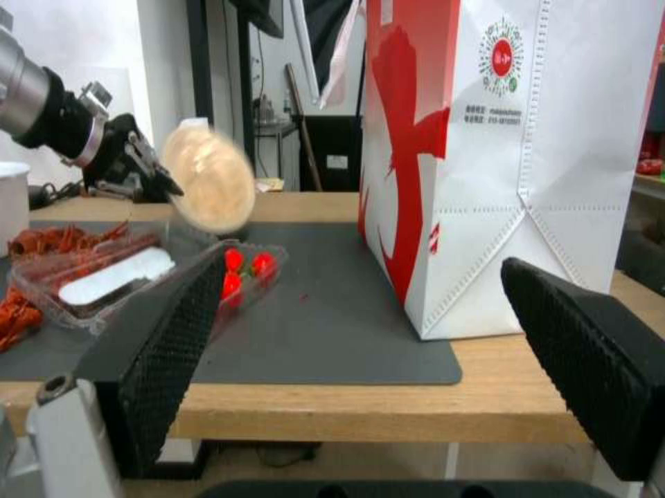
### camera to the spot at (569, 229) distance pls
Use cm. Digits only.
31.4

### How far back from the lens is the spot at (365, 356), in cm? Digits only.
30.6

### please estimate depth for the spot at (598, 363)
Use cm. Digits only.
7.6

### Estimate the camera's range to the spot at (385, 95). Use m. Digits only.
0.368

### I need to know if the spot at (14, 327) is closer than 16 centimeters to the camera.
no

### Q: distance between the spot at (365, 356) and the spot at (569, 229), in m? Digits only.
0.213

